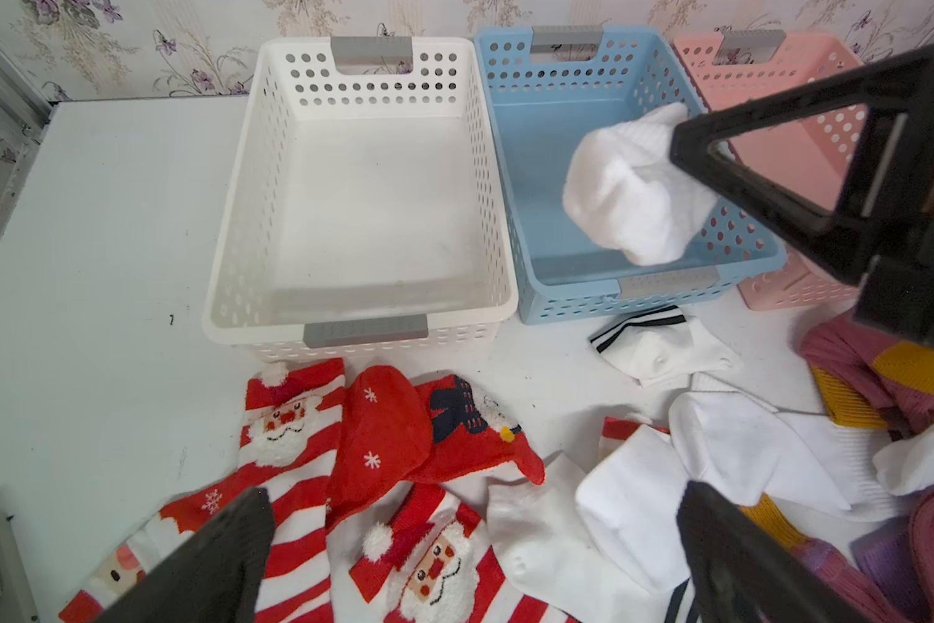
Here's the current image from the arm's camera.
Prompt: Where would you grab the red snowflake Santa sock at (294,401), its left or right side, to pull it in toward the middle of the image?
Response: right

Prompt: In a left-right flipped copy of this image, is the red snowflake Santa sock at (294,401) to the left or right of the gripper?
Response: right

